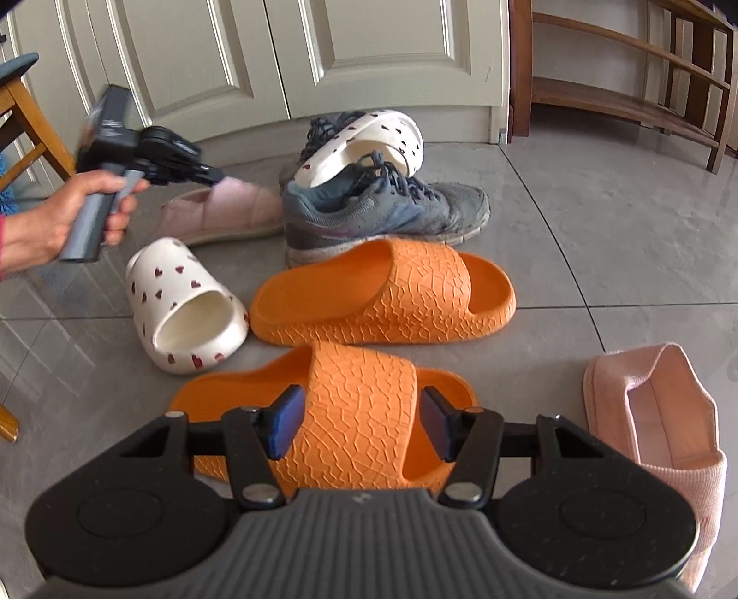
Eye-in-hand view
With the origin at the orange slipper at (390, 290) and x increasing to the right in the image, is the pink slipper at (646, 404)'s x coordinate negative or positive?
Positive
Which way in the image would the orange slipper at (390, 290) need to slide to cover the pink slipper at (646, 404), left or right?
Right
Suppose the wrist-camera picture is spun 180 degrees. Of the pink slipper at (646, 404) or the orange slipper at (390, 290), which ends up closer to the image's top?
The pink slipper
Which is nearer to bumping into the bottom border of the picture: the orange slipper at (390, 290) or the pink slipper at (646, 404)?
The pink slipper
